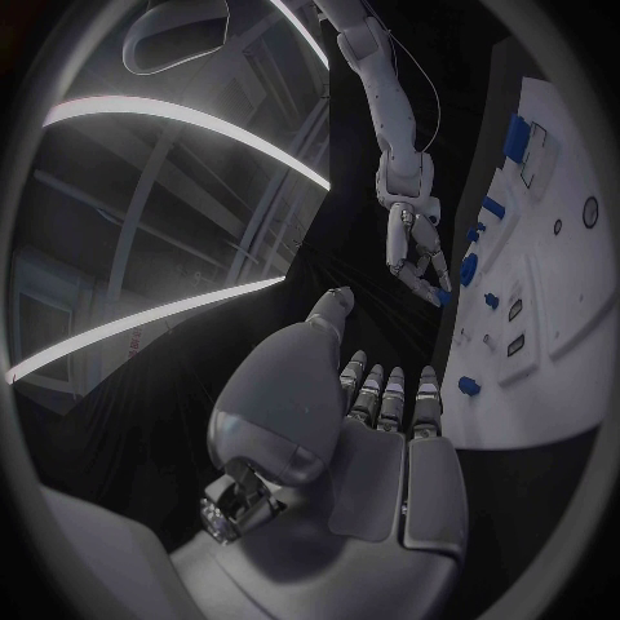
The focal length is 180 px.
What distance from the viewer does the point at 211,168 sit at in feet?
5.93

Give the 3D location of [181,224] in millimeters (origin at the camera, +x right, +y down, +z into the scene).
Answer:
(-1659, -886, 1768)

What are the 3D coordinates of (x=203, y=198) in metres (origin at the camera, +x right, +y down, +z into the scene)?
(-1.386, -1.151, 1.817)

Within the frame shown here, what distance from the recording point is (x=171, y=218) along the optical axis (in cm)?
162.5

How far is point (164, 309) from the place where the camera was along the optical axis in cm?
124.1

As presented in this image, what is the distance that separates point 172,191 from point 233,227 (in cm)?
100.7

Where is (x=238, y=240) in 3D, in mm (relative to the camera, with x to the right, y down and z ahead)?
(-1179, -897, 2574)

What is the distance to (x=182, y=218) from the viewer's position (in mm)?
1750

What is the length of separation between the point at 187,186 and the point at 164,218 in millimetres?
416

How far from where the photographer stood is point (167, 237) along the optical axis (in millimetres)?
1679

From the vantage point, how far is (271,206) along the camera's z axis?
258.2 centimetres

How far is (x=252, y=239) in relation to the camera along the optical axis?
2.64m

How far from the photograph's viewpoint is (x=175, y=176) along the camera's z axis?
4.650 ft

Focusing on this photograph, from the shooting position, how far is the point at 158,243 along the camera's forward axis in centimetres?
164.8
